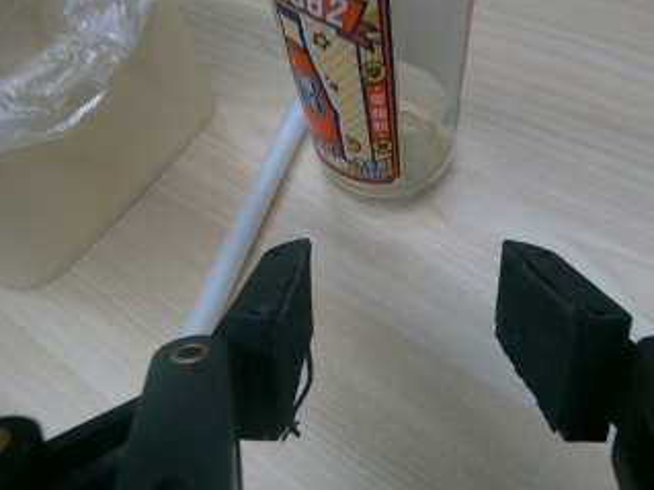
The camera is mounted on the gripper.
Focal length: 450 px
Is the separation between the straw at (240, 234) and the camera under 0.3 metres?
yes

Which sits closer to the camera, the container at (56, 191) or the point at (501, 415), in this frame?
the point at (501, 415)

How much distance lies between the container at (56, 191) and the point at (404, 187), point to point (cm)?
approx. 13.7 centimetres

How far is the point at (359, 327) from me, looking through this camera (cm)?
approx. 17.4 centimetres

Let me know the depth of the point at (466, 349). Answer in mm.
approx. 162 millimetres

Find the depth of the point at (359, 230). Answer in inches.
approx. 7.6 inches

